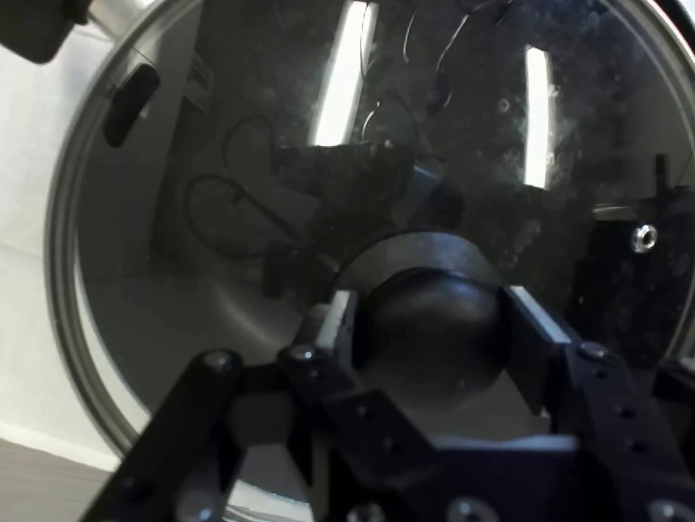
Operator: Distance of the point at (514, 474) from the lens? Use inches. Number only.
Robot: 3.7
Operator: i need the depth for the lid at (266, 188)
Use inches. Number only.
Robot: 7.5
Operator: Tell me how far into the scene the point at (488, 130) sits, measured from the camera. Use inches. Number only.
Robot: 7.5
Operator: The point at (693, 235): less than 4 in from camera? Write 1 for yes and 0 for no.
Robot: 0
